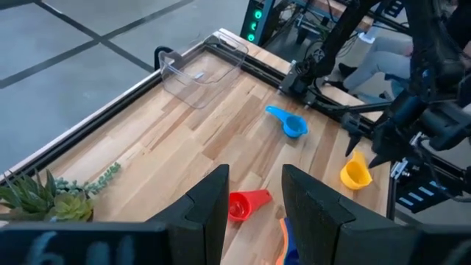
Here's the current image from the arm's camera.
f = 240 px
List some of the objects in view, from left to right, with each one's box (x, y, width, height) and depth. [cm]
green succulent plant: [0, 170, 57, 51]; 35.4 cm
green succulent plant: [45, 192, 48, 30]; 38.3 cm
green succulent plant: [56, 162, 65, 34]; 41.5 cm
clear plastic container: [158, 32, 90, 76]; 77.0 cm
blue measuring cup: [266, 105, 42, 33]; 70.1 cm

